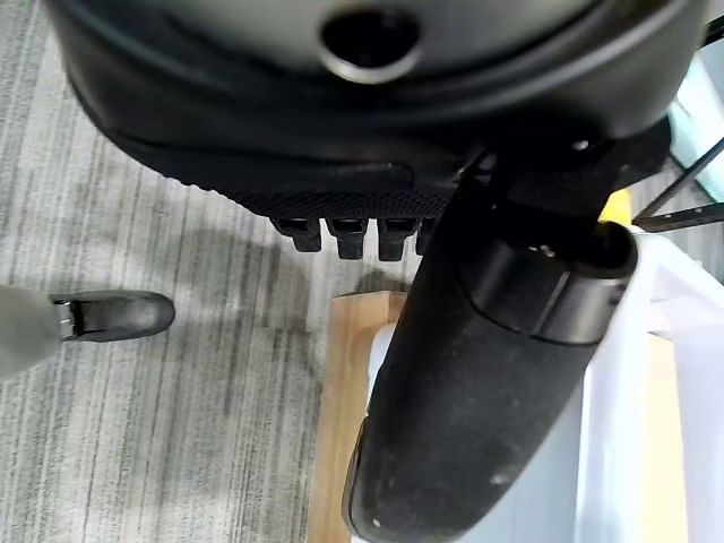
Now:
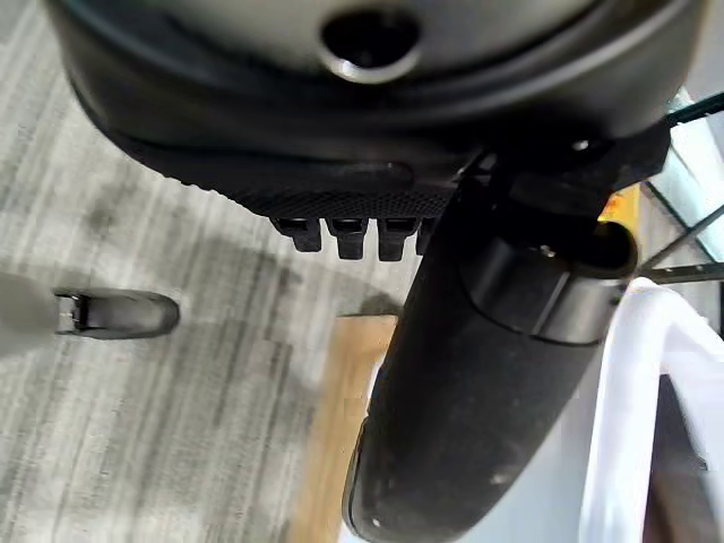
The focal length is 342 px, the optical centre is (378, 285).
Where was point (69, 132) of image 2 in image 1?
[33, 136]
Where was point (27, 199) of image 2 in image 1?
[5, 210]
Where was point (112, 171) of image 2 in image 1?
[86, 170]
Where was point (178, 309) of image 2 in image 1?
[172, 305]
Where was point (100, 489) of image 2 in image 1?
[121, 485]
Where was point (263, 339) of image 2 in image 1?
[262, 327]
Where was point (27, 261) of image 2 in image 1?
[15, 272]
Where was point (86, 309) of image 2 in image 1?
[80, 313]
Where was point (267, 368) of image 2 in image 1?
[270, 354]
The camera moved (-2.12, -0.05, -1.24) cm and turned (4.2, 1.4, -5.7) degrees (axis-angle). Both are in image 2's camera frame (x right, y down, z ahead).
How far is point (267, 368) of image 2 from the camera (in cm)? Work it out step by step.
In image 1: (270, 354)
Lens distortion: small
Without the rotation = (270, 354) rotated by (-4.2, -1.4, 5.7) degrees = (251, 369)
Disparity in x = 251 - 267 = -16 px
Pixels from centre = 251 - 378 = -127 px
Depth = (focal length · move right - pixels from centre · move ahead) / disparity = (342 · (-2.12) - (-127) · (-1.24)) / (-16) = (-725.04 - 157.48) / (-16) = -882.52 / (-16) = 55.2 cm
